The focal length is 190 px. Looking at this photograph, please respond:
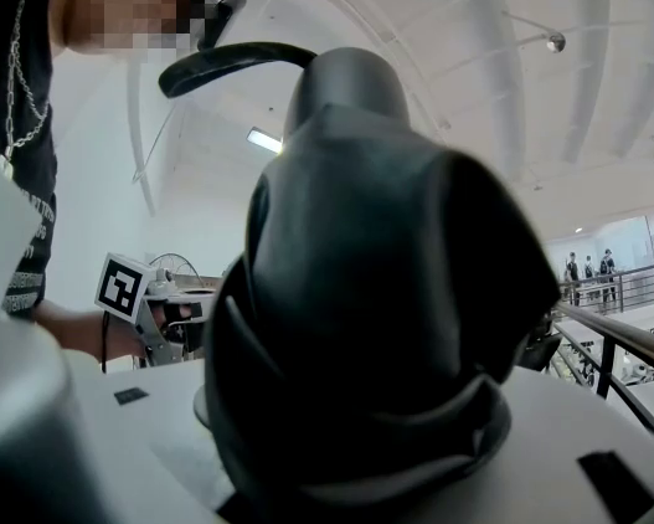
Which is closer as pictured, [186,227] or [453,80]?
[453,80]

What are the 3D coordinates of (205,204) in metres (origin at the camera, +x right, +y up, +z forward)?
(-1.501, 0.668, 2.064)

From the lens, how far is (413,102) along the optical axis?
4.917ft

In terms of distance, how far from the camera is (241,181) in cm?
226.7

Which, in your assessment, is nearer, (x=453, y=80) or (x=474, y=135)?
(x=453, y=80)

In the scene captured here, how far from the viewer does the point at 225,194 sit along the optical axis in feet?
7.191

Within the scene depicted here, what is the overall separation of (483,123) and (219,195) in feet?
11.941

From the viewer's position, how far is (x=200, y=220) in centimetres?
207.1

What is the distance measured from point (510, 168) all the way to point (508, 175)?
0.972ft

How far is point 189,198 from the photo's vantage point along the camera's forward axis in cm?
194.1

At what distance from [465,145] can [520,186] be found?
2354 millimetres

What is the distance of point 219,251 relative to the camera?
2.284 metres

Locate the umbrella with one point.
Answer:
(377,294)

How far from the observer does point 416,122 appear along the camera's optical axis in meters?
1.762

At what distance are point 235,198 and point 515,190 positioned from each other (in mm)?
5384

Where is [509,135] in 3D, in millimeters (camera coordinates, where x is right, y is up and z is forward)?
(2680, 1851, 1634)

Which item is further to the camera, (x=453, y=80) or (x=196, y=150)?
(x=196, y=150)

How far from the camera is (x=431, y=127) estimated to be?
1.766m
